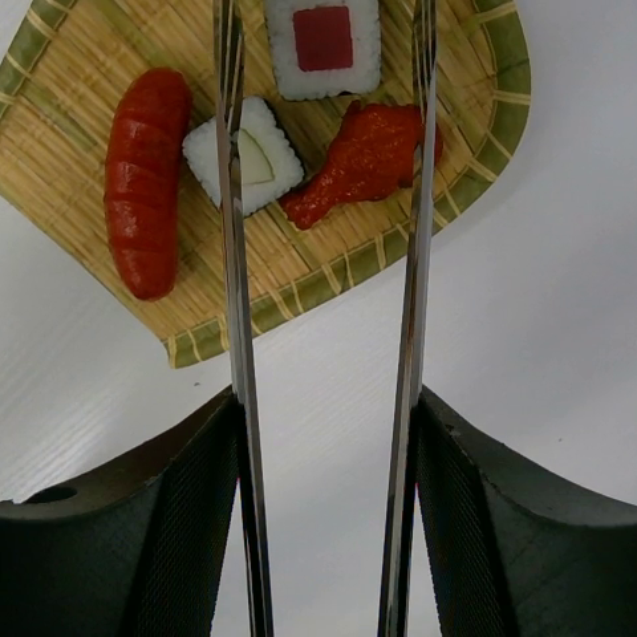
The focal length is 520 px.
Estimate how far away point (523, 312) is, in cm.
28.2
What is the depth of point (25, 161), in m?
0.21
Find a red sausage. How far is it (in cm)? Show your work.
Position in the image: (153, 113)
Opposite edges: (134, 295), (154, 69)
Size in pixels = sqrt((154 - 134)^2 + (295 - 69)^2) = 227 px
Real size: about 9.0 cm
Depth = focal length * real size / size in pixels = 520 * 9.0 / 227 = 20.6 cm
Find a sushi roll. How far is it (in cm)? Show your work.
Position in the image: (324, 40)
Opposite edges: (271, 50), (380, 50)
Size in pixels = 380 - 271 = 109 px
Real size: about 4.1 cm
Depth = focal length * real size / size in pixels = 520 * 4.1 / 109 = 19.6 cm
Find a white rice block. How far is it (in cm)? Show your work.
Position in the image: (297, 85)
Opposite edges: (271, 50), (380, 50)
Size in pixels = 380 - 271 = 109 px
Real size: about 4.1 cm
Depth = focal length * real size / size in pixels = 520 * 4.1 / 109 = 19.6 cm
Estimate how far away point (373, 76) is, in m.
0.20
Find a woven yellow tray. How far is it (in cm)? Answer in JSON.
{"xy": [35, 149], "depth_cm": 21.2}
